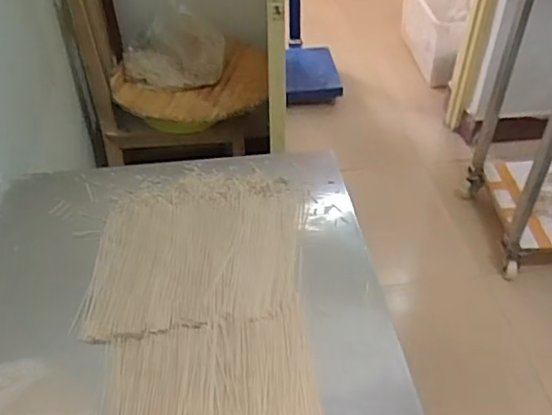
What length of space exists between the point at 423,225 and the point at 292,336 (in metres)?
1.32

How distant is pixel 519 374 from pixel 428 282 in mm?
380

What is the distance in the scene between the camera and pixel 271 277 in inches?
33.47

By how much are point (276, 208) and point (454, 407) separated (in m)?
0.99

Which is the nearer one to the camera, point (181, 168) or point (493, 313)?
point (181, 168)

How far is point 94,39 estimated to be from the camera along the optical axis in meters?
1.60

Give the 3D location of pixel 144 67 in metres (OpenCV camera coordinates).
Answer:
(-0.387, -0.411, 1.707)

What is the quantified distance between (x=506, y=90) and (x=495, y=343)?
1.08m

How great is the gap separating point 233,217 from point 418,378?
102.4 centimetres

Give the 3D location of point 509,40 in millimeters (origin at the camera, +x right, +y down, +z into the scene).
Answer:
(887, -634, 2202)

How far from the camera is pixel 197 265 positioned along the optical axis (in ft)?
2.81

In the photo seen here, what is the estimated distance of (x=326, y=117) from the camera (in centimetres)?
274.0

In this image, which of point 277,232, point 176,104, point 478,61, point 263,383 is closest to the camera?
point 263,383

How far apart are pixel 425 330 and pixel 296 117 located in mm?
1195

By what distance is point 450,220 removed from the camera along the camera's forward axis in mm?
2051

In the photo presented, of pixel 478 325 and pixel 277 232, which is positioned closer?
pixel 277 232

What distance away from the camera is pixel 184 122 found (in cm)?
158.9

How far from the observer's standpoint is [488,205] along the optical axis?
7.013 ft

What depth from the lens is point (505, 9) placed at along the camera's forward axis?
7.130 feet

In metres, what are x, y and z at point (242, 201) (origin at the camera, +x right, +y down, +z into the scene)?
(-0.056, -0.010, 0.956)

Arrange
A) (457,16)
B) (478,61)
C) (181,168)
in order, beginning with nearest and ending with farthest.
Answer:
(181,168) < (478,61) < (457,16)

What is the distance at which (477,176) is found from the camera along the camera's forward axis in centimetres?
211.7
